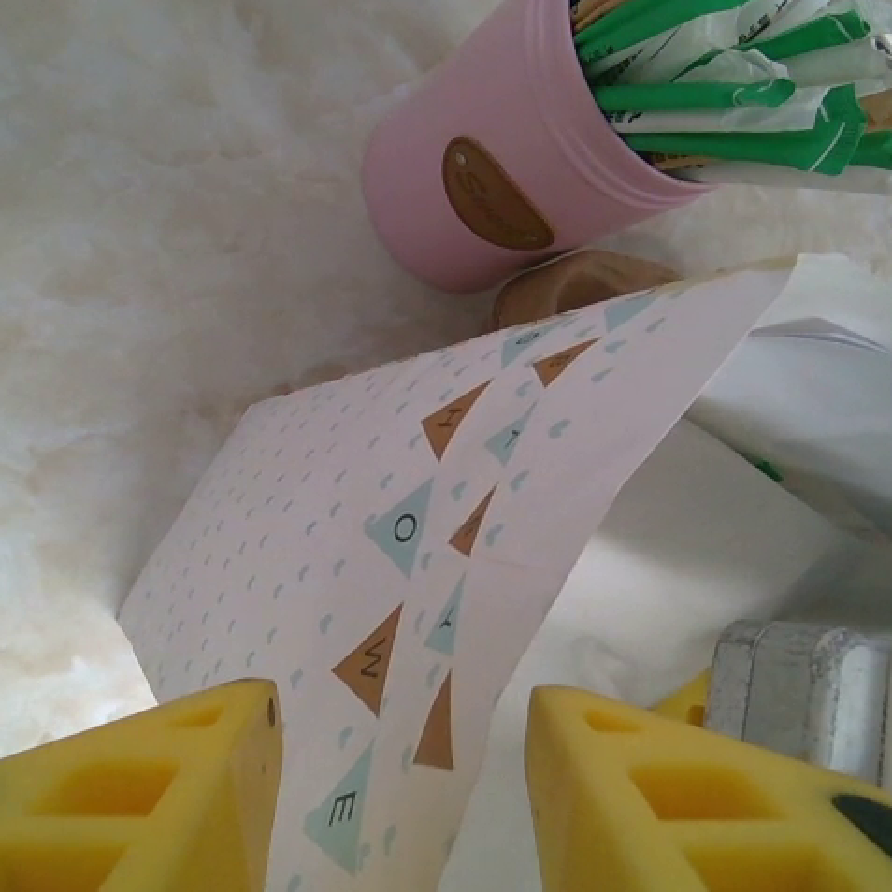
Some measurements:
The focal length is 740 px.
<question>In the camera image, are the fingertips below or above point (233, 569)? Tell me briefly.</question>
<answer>In the camera image, the fingertips are below point (233, 569).</answer>
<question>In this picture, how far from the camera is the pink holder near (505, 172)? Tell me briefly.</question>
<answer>It's 28.1 cm away.</answer>
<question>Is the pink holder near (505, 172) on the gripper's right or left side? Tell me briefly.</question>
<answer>Right!</answer>
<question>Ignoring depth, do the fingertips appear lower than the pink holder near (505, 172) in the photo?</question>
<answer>Yes.</answer>
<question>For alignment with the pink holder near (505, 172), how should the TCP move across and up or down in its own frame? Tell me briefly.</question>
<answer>The gripper should go 3.8 cm right and 4.4 cm up.</answer>
